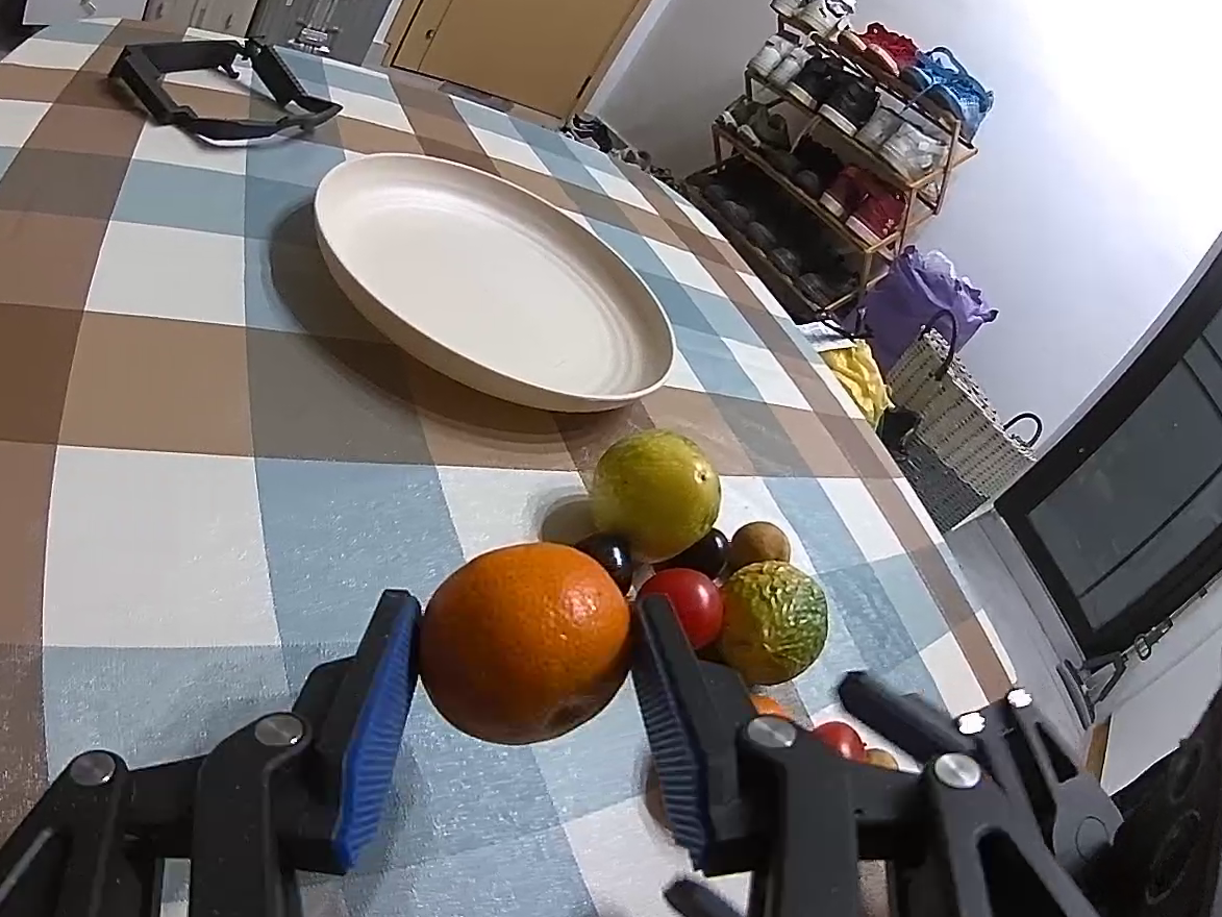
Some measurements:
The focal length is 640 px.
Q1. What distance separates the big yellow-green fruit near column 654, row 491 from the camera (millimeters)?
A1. around 243mm

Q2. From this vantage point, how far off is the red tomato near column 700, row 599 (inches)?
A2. around 9.4in

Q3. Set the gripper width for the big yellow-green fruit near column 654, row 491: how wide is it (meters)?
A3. around 0.050m

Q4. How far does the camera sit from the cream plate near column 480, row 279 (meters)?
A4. around 0.373m

